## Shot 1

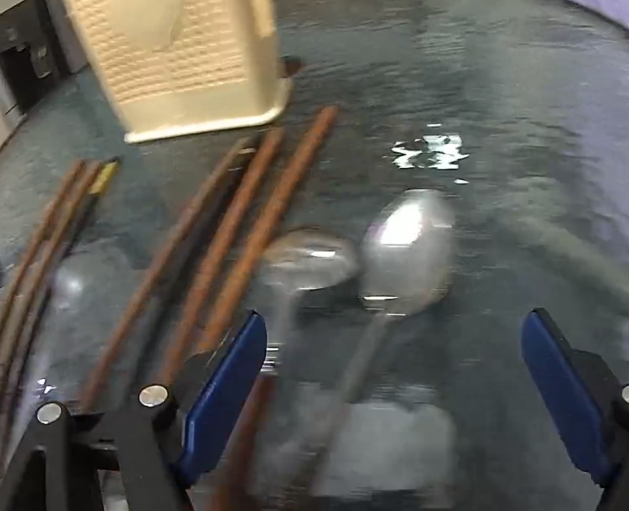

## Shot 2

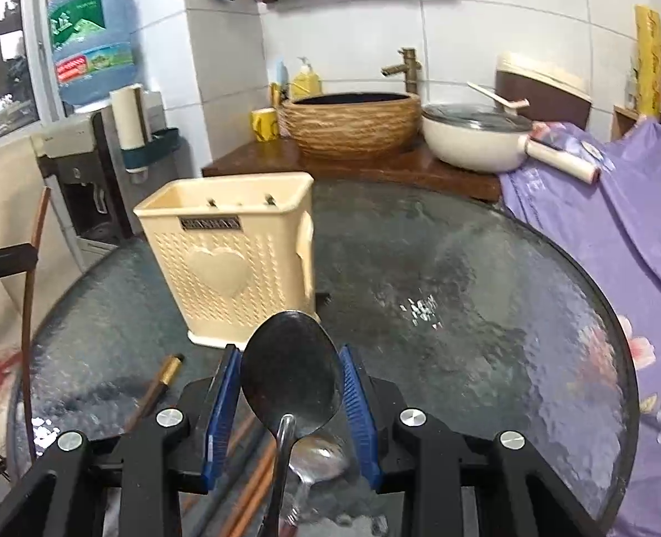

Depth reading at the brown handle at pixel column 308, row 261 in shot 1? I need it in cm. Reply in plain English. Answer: That's 17.0 centimetres.
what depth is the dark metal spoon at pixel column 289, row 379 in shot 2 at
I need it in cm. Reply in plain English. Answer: 12.1 centimetres from the camera.
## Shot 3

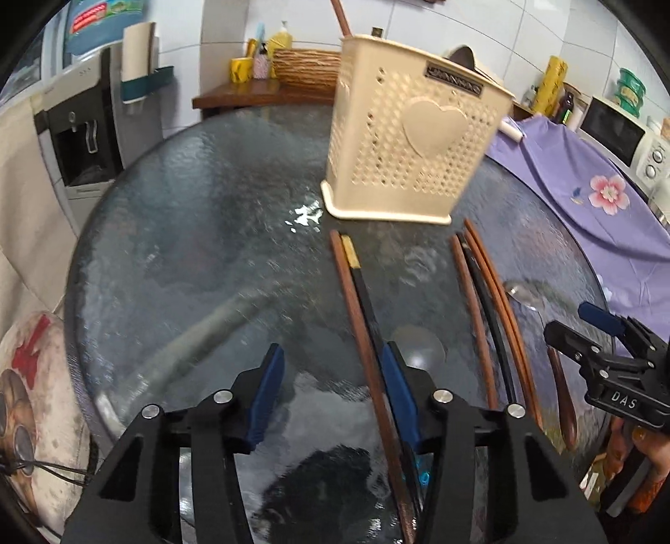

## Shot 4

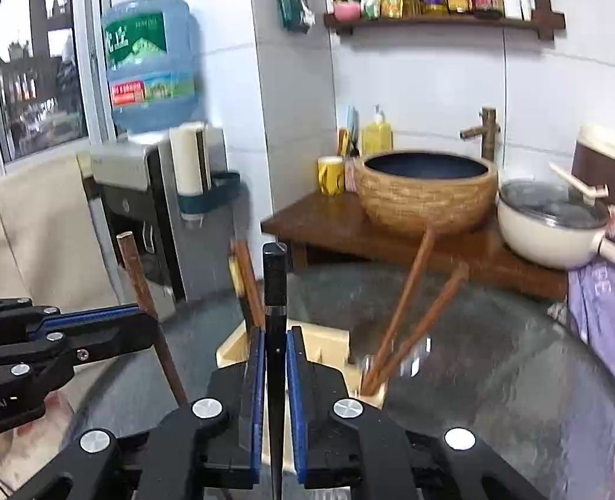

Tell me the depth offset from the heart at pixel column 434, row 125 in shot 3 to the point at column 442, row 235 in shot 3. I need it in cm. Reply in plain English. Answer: It's 8.0 centimetres deeper.
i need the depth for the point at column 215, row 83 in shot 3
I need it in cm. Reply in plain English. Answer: About 62.1 centimetres.
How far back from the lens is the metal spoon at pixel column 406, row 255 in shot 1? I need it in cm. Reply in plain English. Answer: The metal spoon at pixel column 406, row 255 in shot 1 sits about 15.7 centimetres away.
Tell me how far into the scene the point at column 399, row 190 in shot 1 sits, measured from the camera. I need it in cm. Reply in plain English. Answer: Roughly 20.6 centimetres.
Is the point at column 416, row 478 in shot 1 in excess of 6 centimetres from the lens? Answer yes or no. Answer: yes
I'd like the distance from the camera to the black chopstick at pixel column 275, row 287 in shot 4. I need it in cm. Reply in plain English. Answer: Approximately 11.4 centimetres.
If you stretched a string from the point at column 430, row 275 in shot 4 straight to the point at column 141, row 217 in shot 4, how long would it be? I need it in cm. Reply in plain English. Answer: roughly 75.6 centimetres
